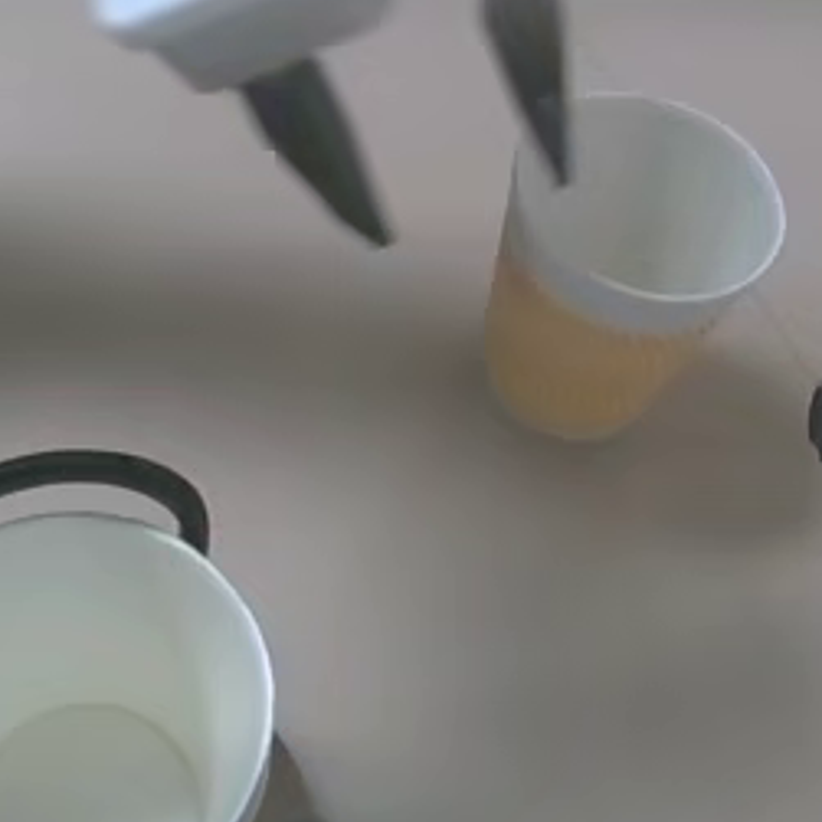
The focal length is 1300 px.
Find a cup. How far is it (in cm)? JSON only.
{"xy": [656, 250], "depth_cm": 37.6}
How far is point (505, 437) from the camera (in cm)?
39.6
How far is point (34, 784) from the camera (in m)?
0.320
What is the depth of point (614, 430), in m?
0.397
